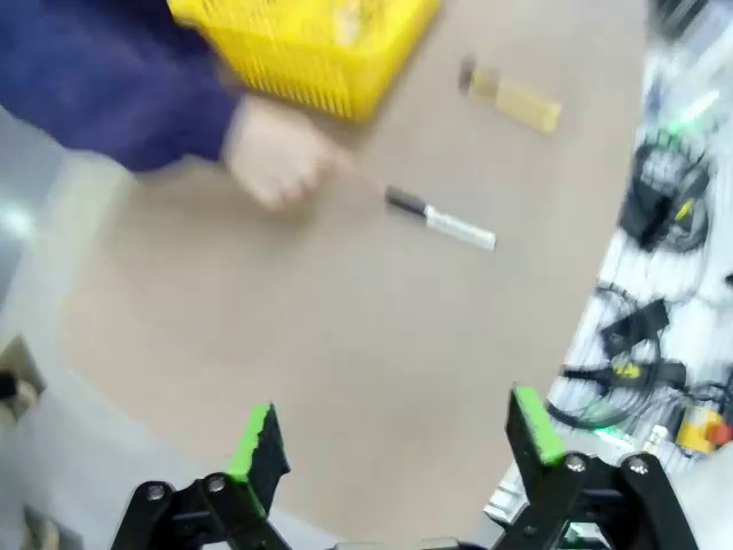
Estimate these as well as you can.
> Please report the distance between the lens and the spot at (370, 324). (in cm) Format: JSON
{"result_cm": 45.3}
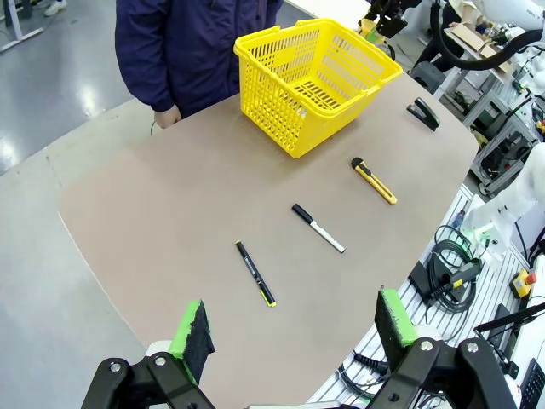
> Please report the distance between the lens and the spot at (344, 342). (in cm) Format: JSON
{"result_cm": 51.4}
